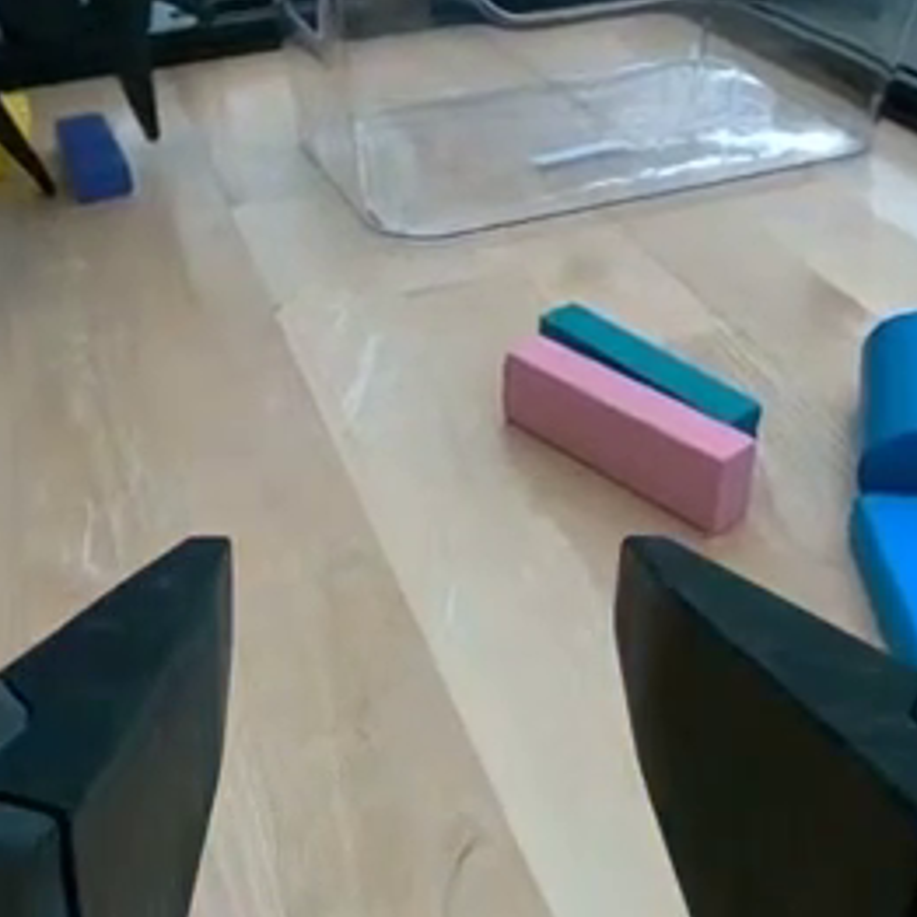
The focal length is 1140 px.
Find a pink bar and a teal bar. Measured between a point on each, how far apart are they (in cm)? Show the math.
Pink bar: pixel (656, 446), depth ≈ 29.7 cm
Teal bar: pixel (572, 323), depth ≈ 33.7 cm
Gap across the image ≈ 3.7 cm
Depth gap = 33.7 - 29.7 = 4.0 cm
Total distance = √(gap across the image² + depth gap²) = √(3.7² + 4.0²) = 5.4 cm
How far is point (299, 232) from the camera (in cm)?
46.0
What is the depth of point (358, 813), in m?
0.232
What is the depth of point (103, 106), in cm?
60.9
